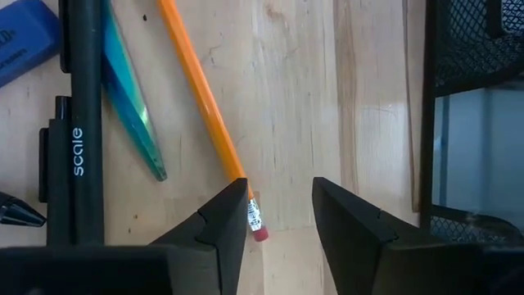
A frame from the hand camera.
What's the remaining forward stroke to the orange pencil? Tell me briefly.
0.021 meters or so.
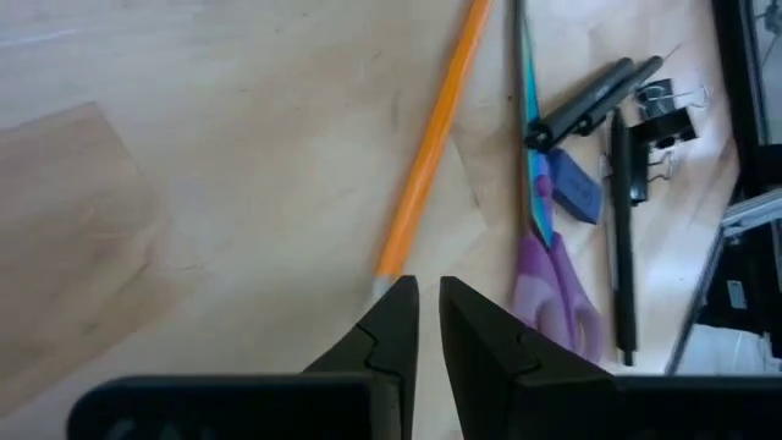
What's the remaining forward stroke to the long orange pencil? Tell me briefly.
0.038 meters or so.
